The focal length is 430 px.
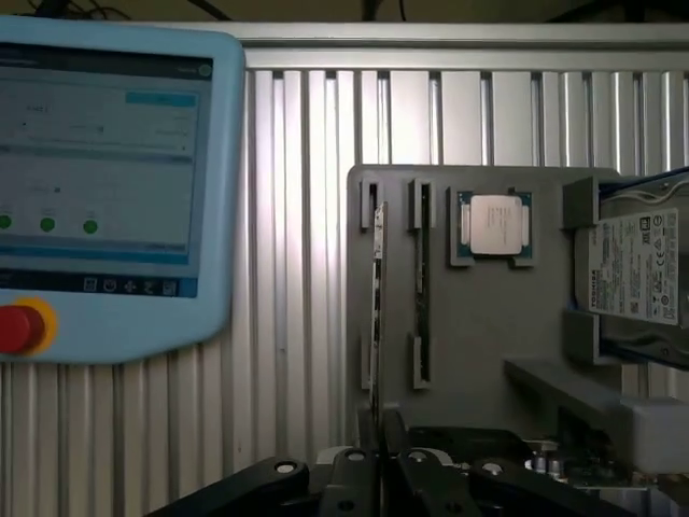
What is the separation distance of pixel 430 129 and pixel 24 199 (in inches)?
11.42

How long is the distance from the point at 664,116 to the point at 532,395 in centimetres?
24.2

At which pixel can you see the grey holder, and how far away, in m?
(483, 322), 0.314 m

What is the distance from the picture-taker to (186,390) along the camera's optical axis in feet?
1.030

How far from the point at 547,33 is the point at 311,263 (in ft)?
0.836

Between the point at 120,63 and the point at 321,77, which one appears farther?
the point at 321,77

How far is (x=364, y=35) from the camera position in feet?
1.053

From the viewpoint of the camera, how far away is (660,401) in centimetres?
18.6

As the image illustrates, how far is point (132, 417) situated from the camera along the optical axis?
12.25 inches

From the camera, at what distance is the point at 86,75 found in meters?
0.286

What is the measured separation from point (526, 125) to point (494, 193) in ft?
0.204

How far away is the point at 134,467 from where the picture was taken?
12.19 inches

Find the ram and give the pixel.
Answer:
(378, 313)

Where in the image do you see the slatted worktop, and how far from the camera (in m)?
(301, 215), 0.319 m

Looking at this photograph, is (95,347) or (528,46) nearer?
(95,347)

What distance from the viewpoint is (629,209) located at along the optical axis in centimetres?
25.4

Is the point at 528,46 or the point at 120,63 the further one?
the point at 528,46

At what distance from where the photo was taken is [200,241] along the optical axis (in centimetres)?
28.3

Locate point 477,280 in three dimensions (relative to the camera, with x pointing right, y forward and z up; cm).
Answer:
(9.9, 31.5, -1.3)

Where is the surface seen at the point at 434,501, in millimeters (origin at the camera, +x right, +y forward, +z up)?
(18, 86, -48)
